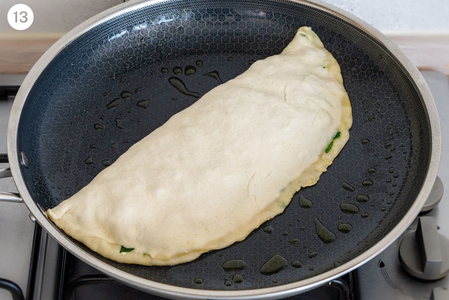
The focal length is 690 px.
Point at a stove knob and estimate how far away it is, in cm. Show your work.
Location: (433, 196)
Opposite edges: (424, 213), (440, 179)
Span in pixels = √((440 − 424)² + (213 − 179)²) = 38 px
Real span ≈ 2.5 cm
Depth = focal length × real span / span in pixels = 690 × 2.5 / 38 = 45.4 cm
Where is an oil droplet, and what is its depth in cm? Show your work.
Location: (182, 87)
Opposite edges: (168, 78), (198, 97)
Span in pixels = √((198 − 168)² + (97 − 78)²) = 36 px
Real span ≈ 2.7 cm
Depth = focal length × real span / span in pixels = 690 × 2.7 / 36 = 51.8 cm
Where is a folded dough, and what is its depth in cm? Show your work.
Location: (217, 162)
Opposite edges: (89, 247), (341, 81)
Span in pixels = √((341 − 89)² + (247 − 81)²) = 302 px
Real span ≈ 20.5 cm
Depth = focal length × real span / span in pixels = 690 × 20.5 / 302 = 46.8 cm
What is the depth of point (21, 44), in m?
0.60
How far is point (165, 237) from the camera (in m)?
0.44
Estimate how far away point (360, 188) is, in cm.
46.9
